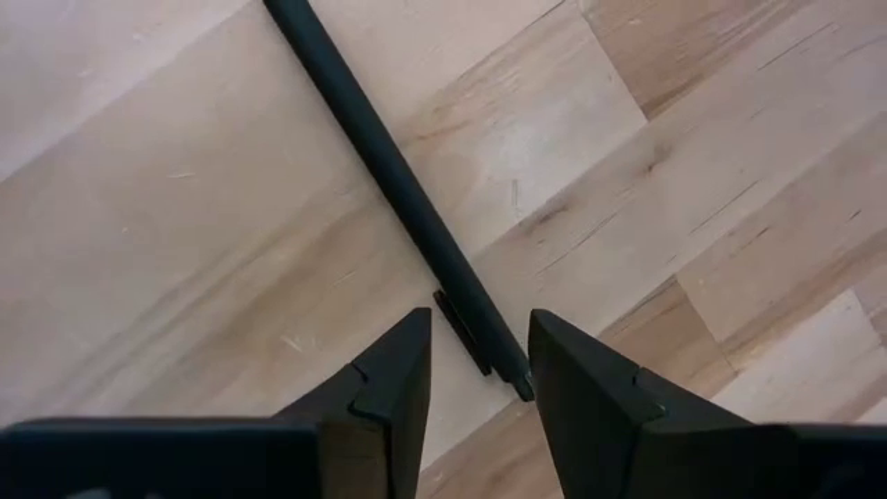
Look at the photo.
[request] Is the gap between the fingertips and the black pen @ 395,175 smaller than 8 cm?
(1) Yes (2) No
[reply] (1)
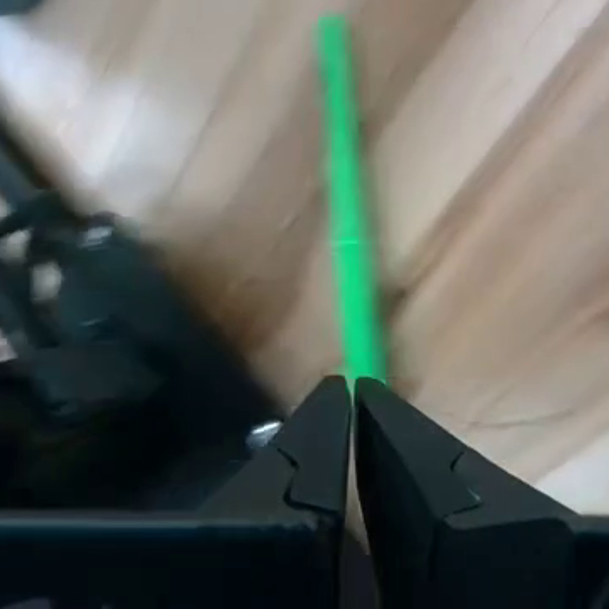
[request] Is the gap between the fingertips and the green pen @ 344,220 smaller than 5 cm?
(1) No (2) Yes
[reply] (1)
